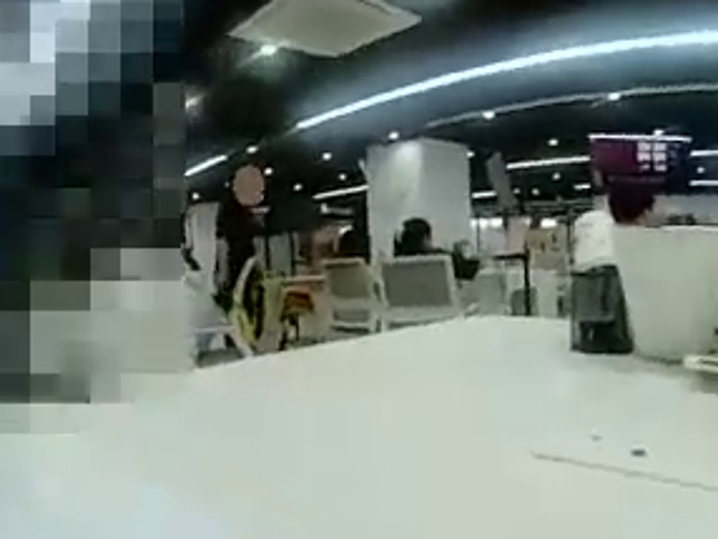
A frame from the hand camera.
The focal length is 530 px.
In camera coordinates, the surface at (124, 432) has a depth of 36.8 centimetres.
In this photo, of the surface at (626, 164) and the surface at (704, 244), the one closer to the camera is the surface at (704, 244).
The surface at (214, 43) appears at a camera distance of 342.2 centimetres.
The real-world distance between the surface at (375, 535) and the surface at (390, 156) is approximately 501.2 centimetres.
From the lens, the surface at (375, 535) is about 20.0 centimetres away.
